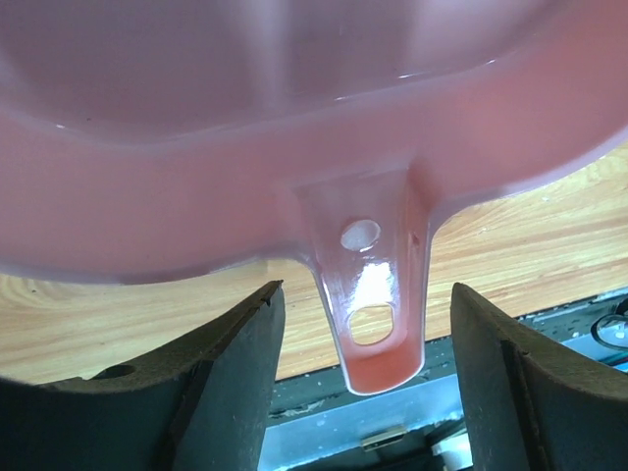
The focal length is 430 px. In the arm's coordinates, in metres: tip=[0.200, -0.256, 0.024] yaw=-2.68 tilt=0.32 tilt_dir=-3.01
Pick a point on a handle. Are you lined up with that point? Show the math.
Handle: at (364, 211)
Spot straight below the gripper: (366, 289)
Offset right in the picture ≈ -0.004 m
Offset up in the picture ≈ 0.058 m
Picture right, in the arm's axes = (cos(yaw), sin(yaw)) = (cos(-2.68), sin(-2.68)) = (-0.895, -0.445)
Picture up, in the arm's axes = (-sin(yaw), cos(yaw)) = (0.445, -0.895)
Move = offset right * picture right + offset up * picture up = -0.004 * (-0.895, -0.445) + 0.058 * (0.445, -0.895) = (0.029, -0.050) m
Target = tip + move = (0.200, -0.256) + (0.029, -0.050) = (0.229, -0.306) m
Length of the move = sqrt(0.029^2 + (-0.050)^2) = 0.058 m
Lined up (within 0.02 m)? 0.058 >= 0.02, so no
